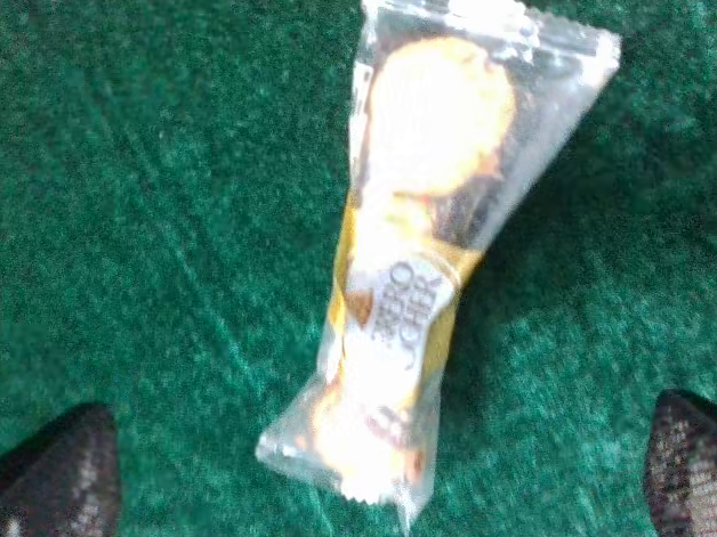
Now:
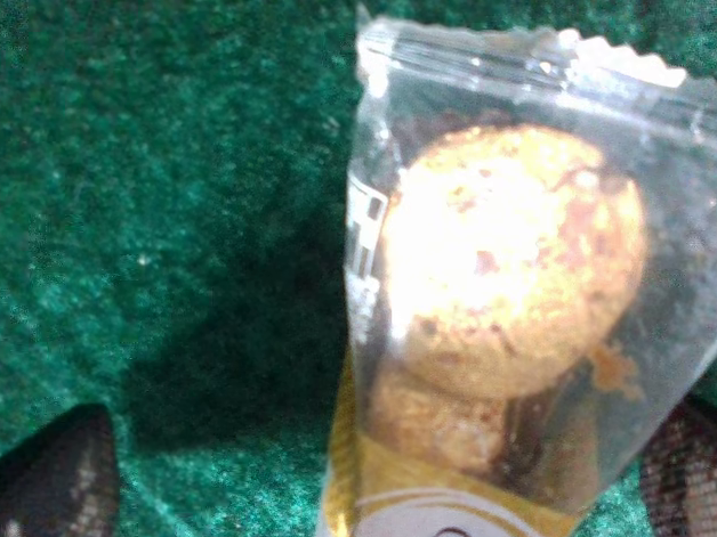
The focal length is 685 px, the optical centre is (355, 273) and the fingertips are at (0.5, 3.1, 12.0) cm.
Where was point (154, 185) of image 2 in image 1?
[241, 83]
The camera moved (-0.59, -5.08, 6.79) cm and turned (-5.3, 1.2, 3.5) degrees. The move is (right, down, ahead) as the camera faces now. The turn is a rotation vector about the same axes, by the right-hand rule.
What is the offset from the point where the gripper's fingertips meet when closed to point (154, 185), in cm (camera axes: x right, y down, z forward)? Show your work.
Match in image 1: (241, 83)
Lens distortion: small
Without the rotation = (241, 83) rotated by (5.3, -1.2, -3.5) degrees = (209, 20)
Parallax in y = 20 − 185 = -165 px
Pixels from centre = 20 − 273 = -253 px
Depth = (focal length × move down − pixels from centre × move ahead) ÷ parallax = (685 × (-5.08) − (-253) × 6.79) ÷ (-165) = (-3479.8 − (-1717.87)) ÷ (-165) = -1761.93 ÷ (-165) = 10.7 cm
Right of the camera = (x − centre x) × depth ÷ focal length = (154 − 355) × 10.7 ÷ 685 = -3.1 cm
Down from the camera = (y − centre y) × depth ÷ focal length = (185 − 273) × 10.7 ÷ 685 = -1.4 cm
Offset = (right, down, depth) − fingertips = (-3.1, -1.4, 10.7) − (0.5, 3.1, 12.0) = (-3.6, -4.5, -1.3) cm
Between the fingers? no
